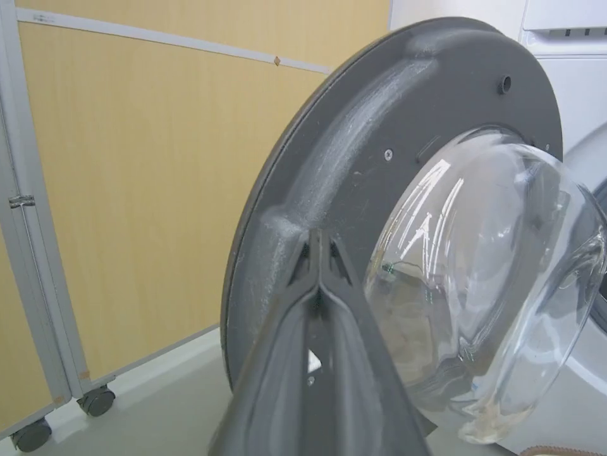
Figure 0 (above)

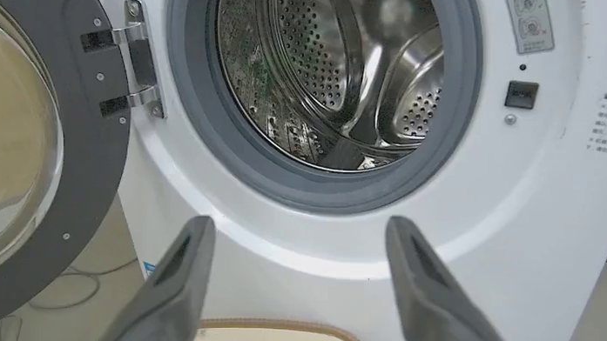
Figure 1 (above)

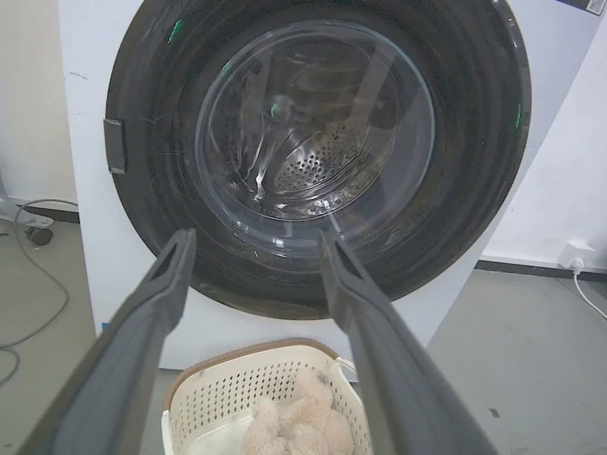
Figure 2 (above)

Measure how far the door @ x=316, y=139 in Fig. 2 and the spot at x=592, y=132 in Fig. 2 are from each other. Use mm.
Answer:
approx. 1108 mm
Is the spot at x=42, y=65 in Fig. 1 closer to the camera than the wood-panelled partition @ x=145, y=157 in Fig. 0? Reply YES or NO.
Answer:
YES
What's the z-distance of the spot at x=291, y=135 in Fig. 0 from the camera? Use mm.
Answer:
approx. 180 mm
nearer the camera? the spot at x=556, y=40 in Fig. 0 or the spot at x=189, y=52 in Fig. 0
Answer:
the spot at x=556, y=40 in Fig. 0
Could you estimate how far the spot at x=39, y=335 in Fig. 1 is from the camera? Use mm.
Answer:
approx. 767 mm
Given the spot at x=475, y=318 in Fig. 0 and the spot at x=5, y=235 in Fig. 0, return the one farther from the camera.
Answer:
the spot at x=5, y=235 in Fig. 0
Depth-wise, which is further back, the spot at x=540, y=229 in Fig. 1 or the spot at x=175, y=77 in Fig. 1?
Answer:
the spot at x=175, y=77 in Fig. 1
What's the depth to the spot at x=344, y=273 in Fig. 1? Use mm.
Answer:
approx. 525 mm
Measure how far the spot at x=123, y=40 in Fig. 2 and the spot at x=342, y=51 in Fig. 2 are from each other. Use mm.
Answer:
approx. 243 mm
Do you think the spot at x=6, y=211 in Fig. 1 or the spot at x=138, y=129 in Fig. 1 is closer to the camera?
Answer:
the spot at x=6, y=211 in Fig. 1
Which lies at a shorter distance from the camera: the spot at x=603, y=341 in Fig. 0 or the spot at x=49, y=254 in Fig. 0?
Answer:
the spot at x=603, y=341 in Fig. 0
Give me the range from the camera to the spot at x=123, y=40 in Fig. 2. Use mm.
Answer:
approx. 290 mm
